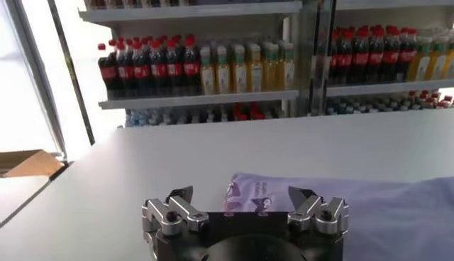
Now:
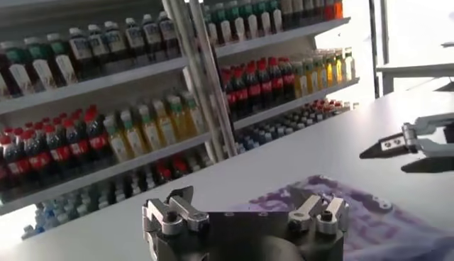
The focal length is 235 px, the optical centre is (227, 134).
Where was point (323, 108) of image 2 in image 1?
[433, 102]
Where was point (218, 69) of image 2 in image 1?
[332, 24]
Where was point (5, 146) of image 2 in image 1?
[119, 50]
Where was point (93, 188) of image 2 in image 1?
[174, 111]
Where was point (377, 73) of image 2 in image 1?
out of view
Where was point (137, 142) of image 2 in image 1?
[225, 79]
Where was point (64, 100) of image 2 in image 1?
[168, 23]
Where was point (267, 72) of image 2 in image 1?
[382, 42]
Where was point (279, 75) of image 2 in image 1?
[397, 49]
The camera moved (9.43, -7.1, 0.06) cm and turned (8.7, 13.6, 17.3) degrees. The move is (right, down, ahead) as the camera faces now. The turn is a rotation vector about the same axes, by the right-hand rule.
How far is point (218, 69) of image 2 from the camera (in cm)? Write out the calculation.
In image 1: (332, 24)
Lens distortion: small
Without the rotation = (332, 24) rotated by (-8.7, -13.6, -17.3) degrees = (240, 54)
Disparity in x = 240 - 218 = 22 px
Pixels from centre = 240 - 227 = 13 px
Depth = (focal length * move right - pixels from centre * move ahead) / disparity = (235 * 9.43 - 13 * 0.06) / 22 = (2216.05 - 0.78) / 22 = 2215.27 / 22 = 100.7 cm
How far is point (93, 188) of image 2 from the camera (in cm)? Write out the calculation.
In image 1: (174, 111)
Lens distortion: small
Without the rotation = (174, 111) rotated by (-8.7, -13.6, -17.3) degrees = (112, 173)
Disparity in x = 112 - 93 = 19 px
Pixels from centre = 112 - 227 = -115 px
Depth = (focal length * move right - pixels from centre * move ahead) / disparity = (235 * 9.43 - (-115) * 0.06) / 19 = (2216.05 - (-6.9)) / 19 = 2222.95 / 19 = 117.0 cm
